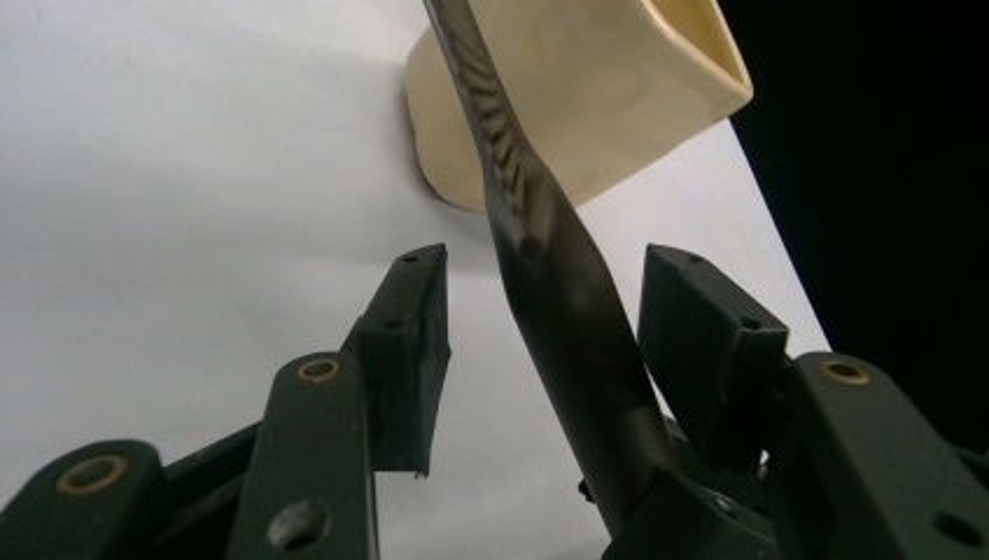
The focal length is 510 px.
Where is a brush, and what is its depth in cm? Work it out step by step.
Position in the image: (560, 316)
Edges: (502, 274), (591, 239)
Size in the image = √((591 - 502)² + (274 - 239)²) = 96 px
Real size ≈ 1.7 cm
Distance from the camera = focal length · real size / size in the image = 510 · 1.7 / 96 = 9.0 cm
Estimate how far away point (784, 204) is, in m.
1.14
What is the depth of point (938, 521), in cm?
4.9
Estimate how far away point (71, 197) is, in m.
0.13
